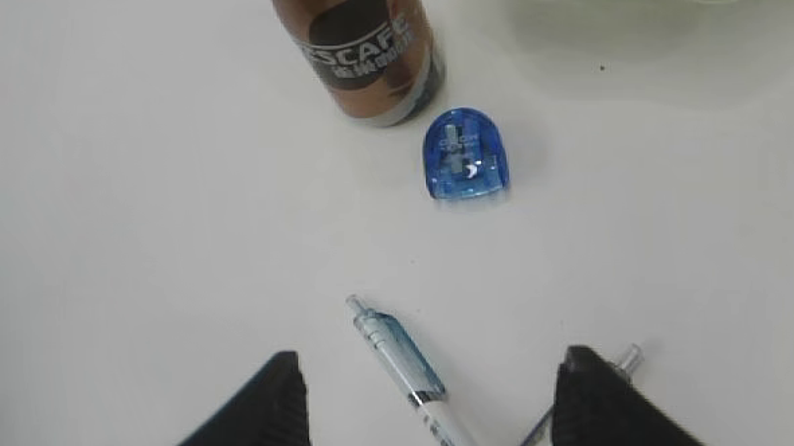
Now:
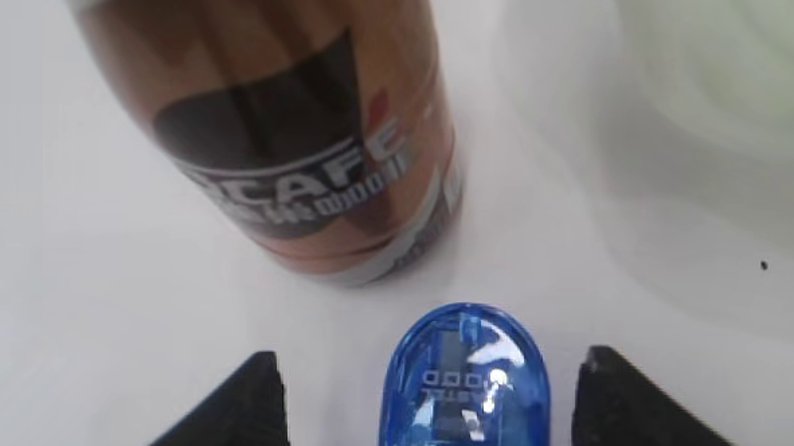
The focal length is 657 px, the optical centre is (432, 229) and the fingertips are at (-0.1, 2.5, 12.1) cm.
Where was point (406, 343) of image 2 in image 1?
[429, 135]
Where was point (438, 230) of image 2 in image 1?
[435, 86]
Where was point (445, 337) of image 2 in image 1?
[448, 128]
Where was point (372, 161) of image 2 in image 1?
[396, 35]
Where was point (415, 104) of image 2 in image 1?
[409, 7]
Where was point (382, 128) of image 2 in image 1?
[397, 17]
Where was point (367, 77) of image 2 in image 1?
out of view
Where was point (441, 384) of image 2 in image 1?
[450, 149]
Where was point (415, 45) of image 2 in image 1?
out of view
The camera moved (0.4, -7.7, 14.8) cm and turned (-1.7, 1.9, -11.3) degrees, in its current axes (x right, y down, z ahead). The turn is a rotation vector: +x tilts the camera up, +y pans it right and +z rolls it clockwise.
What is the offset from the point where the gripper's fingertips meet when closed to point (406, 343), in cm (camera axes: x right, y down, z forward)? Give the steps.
Match in image 1: (429, 135)
Lens distortion: small
Corrected for the turn = (429, 135) rotated by (1.7, -1.9, 11.3) degrees = (428, 114)
Parallax in y = 114 − 343 = -229 px
Pixels from centre = 114 − 229 = -115 px
Depth = (focal length × move down − pixels from centre × move ahead) ÷ parallax = (657 × (-7.7) − (-115) × 14.8) ÷ (-229) = (-5058.9 − (-1702)) ÷ (-229) = -3356.9 ÷ (-229) = 14.7 cm
Right of the camera = (x − centre x) × depth ÷ focal length = (406 − 432) × 14.7 ÷ 657 = -0.6 cm
Down from the camera = (y − centre y) × depth ÷ focal length = (343 − 229) × 14.7 ÷ 657 = 2.6 cm
Offset = (right, down, depth) − fingertips = (-0.6, 2.6, 14.7) − (-0.1, 2.5, 12.1) = (-0.5, 0.1, 2.6) cm
Is that point where the fingertips would close? no
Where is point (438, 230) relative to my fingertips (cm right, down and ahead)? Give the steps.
Match in image 1: (435, 86)
Lens distortion: small
Corrected for the turn = (435, 86) rotated by (1.7, -1.9, 11.3) degrees = (443, 67)
Parallax in y = 67 − 230 = -163 px
Pixels from centre = 67 − 229 = -162 px
Depth = (focal length × move down − pixels from centre × move ahead) ÷ parallax = (657 × (-7.7) − (-162) × 14.8) ÷ (-163) = (-5058.9 − (-2397.6)) ÷ (-163) = -2661.3 ÷ (-163) = 16.3 cm
Right of the camera = (x − centre x) × depth ÷ focal length = (438 − 432) × 16.3 ÷ 657 = 0.1 cm
Down from the camera = (y − centre y) × depth ÷ focal length = (230 − 229) × 16.3 ÷ 657 = 0.0 cm
Offset = (right, down, depth) − fingertips = (0.1, 0.0, 16.3) − (-0.1, 2.5, 12.1) = (0.2, -2.5, 4.2) cm
Is that point where the fingertips would close? no
